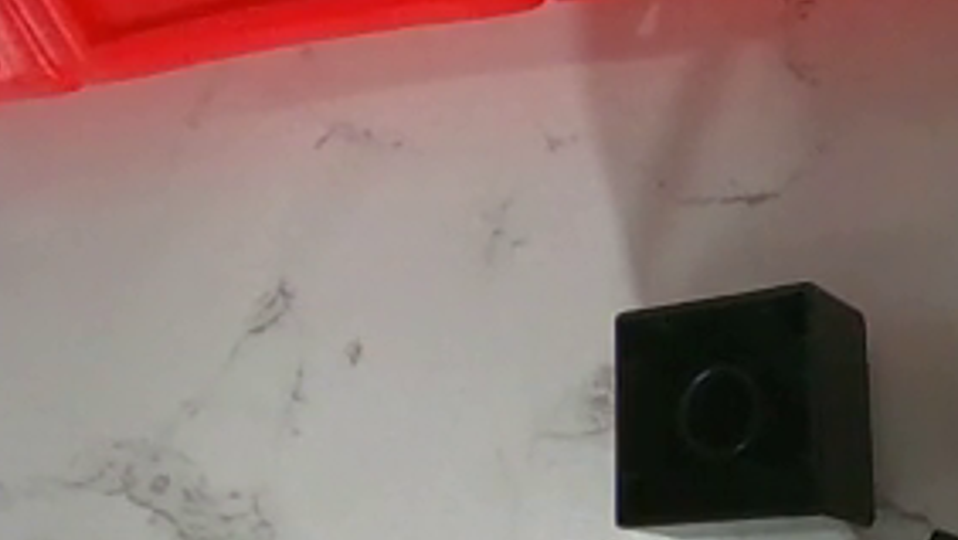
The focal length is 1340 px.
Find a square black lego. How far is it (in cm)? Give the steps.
Pixel: (742, 392)
Opposite edges: (615, 409), (866, 405)
Apparent size = sqrt((866 - 615)^2 + (409 - 405)^2) = 251 px
Physical size: about 3.5 cm
Depth = focal length * physical size / apparent size = 1340 * 3.5 / 251 = 18.7 cm
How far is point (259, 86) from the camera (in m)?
0.291
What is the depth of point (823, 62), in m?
0.215
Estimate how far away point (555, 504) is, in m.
0.224
